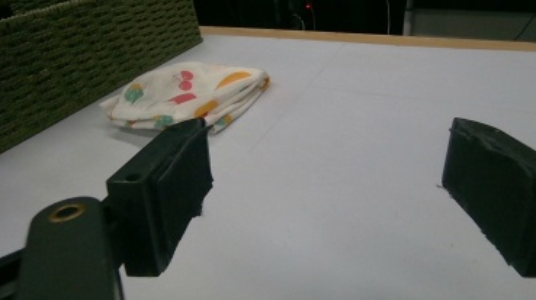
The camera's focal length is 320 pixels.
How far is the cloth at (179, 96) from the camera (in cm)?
34.6
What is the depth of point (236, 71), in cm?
39.0
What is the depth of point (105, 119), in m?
0.359
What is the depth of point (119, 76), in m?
0.423
